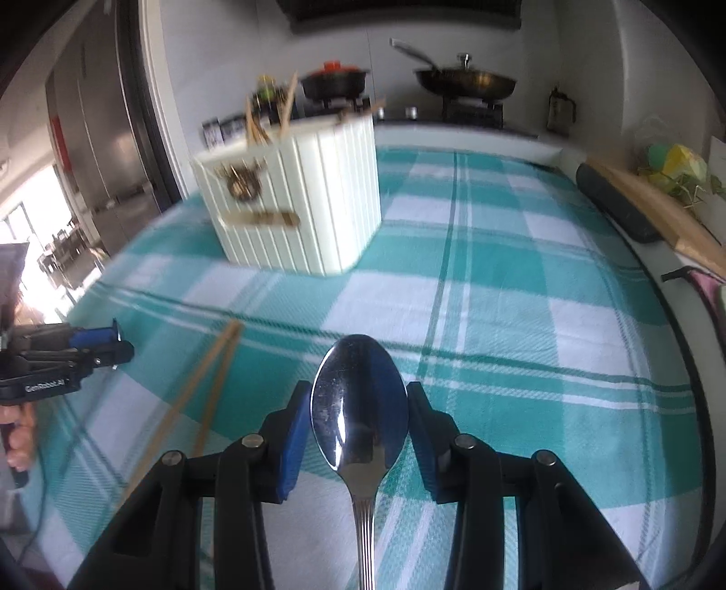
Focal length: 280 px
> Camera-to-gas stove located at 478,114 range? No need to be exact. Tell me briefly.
Estimated at 23 inches.
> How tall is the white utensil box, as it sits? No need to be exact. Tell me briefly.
It stands 5 inches high.
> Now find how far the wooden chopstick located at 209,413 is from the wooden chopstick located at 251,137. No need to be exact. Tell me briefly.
Close to 12 inches.
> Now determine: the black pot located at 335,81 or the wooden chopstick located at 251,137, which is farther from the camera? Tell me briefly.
I'd go with the black pot.
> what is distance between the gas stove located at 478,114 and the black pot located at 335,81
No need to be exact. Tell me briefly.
About 17 inches, straight-line.
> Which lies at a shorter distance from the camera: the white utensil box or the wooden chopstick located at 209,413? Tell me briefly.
The wooden chopstick is nearer the lens.
